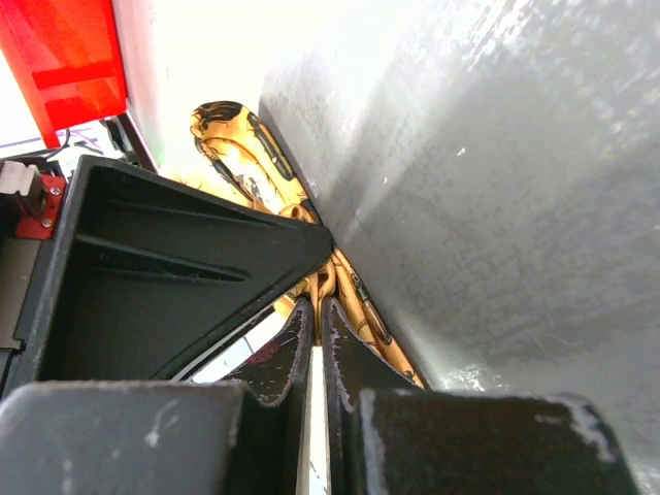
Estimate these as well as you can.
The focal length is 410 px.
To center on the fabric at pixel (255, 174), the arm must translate left.
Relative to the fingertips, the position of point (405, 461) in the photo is lower.
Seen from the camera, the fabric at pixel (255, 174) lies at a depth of 15.6 centimetres.
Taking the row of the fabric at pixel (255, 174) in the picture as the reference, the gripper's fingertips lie below it.
